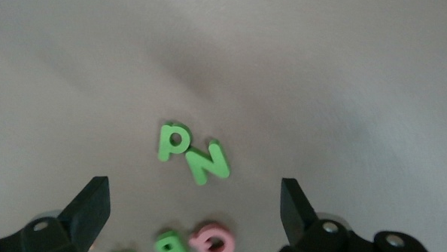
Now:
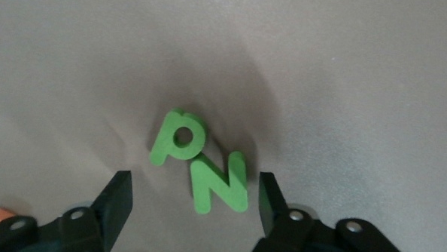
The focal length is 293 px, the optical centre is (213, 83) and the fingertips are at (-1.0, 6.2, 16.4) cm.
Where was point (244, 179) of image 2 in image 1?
[221, 156]
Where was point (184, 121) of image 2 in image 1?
[173, 129]
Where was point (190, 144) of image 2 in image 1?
[181, 142]
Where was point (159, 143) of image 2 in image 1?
[162, 146]
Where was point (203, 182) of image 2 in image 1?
[196, 164]
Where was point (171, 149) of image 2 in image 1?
[171, 148]
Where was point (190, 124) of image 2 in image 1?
[178, 130]
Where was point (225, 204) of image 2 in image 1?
[215, 175]
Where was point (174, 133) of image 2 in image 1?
[169, 138]
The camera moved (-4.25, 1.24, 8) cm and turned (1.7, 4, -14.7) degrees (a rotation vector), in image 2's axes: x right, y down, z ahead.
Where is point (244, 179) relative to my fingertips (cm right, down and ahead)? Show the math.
In image 1: (221, 156)
Lens distortion: small
Without the rotation = (221, 156) rotated by (-1.7, -4, 14.7) degrees = (181, 162)
Shift in x = 181 - 244 = -63 px
Pixels from centre = 181 - 213 = -32 px
Depth = (focal length * move right - pixels from centre * move ahead) / shift = (293 * (-4.25) - (-32) * 8) / (-63) = (-1245.25 - (-256)) / (-63) = -989.25 / (-63) = 15.7 cm
Right of the camera = (x - centre x) * depth / focal length = (244 - 213) * 15.7 / 293 = 1.7 cm
Down from the camera = (y - centre y) * depth / focal length = (179 - 83) * 15.7 / 293 = 5.1 cm
From the fingertips = (right, down, depth) - fingertips = (1.7, 5.1, 15.7) - (-1.0, 6.2, 16.4) = (2.7, -1.1, -0.7) cm
Would the fingertips close on that exact spot? maybe
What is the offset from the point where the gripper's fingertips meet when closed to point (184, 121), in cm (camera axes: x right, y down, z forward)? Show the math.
In image 1: (173, 129)
Lens distortion: small
Without the rotation = (173, 129) rotated by (-1.7, -4, 14.7) degrees = (140, 124)
Shift in x = 140 - 184 = -44 px
Pixels from centre = 140 - 213 = -73 px
Depth = (focal length * move right - pixels from centre * move ahead) / shift = (293 * (-4.25) - (-73) * 8) / (-44) = (-1245.25 - (-584)) / (-44) = -661.25 / (-44) = 15.0 cm
Right of the camera = (x - centre x) * depth / focal length = (184 - 213) * 15.0 / 293 = -1.5 cm
Down from the camera = (y - centre y) * depth / focal length = (121 - 83) * 15.0 / 293 = 1.9 cm
From the fingertips = (right, down, depth) - fingertips = (-1.5, 1.9, 15.0) - (-1.0, 6.2, 16.4) = (-0.5, -4.3, -1.4) cm
Would the fingertips close on that exact spot? no
